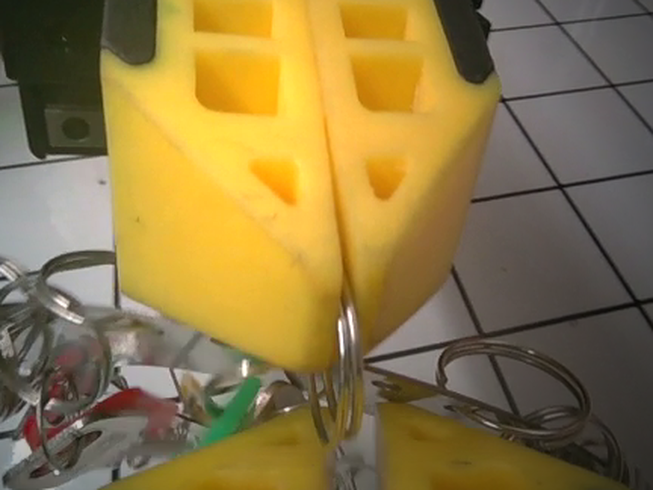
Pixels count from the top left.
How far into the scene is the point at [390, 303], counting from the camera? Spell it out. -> Six centimetres.
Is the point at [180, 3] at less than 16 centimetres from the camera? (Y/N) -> Y.
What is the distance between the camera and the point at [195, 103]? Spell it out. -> Six centimetres.
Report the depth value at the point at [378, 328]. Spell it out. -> Six centimetres.
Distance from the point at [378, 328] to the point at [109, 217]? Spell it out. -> Thirty-six centimetres.
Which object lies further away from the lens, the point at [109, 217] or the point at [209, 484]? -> The point at [109, 217].
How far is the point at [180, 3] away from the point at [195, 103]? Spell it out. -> Two centimetres.
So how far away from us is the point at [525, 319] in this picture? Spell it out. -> Thirty-four centimetres.
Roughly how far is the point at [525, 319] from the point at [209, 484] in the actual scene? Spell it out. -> Thirty centimetres.
